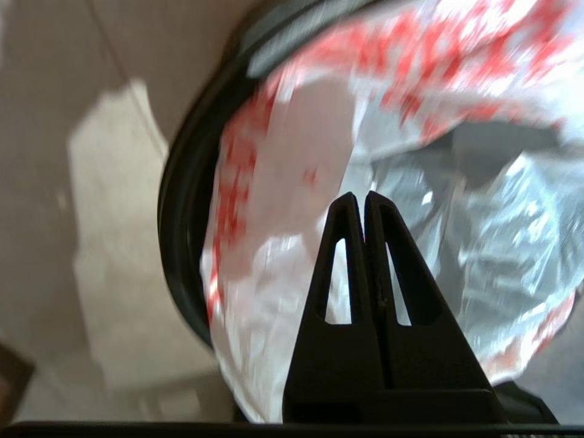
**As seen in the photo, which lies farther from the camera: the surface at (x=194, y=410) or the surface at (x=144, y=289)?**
The surface at (x=194, y=410)

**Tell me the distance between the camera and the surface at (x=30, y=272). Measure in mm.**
500 millimetres

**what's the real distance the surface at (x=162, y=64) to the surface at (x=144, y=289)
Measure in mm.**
295 millimetres

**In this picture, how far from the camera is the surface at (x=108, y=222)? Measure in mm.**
478 millimetres

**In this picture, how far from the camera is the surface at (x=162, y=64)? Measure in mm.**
388 millimetres

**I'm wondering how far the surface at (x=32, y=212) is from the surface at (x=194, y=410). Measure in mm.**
448 millimetres

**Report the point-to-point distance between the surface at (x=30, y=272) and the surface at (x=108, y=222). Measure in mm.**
119 millimetres

